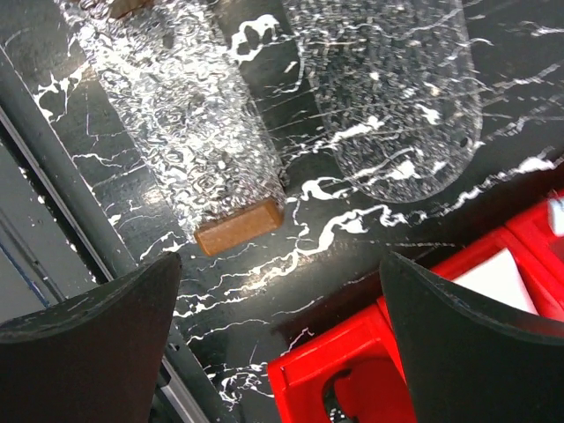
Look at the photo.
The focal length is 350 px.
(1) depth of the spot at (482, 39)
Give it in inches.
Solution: Approximately 10.1 inches
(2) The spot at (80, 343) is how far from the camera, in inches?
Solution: Approximately 3.0 inches
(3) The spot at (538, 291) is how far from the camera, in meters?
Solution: Approximately 0.257 meters
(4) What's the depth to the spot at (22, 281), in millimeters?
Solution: Approximately 328 millimeters
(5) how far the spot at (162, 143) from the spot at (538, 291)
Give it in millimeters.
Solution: Approximately 290 millimeters
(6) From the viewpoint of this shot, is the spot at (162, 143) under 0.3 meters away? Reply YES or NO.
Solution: YES
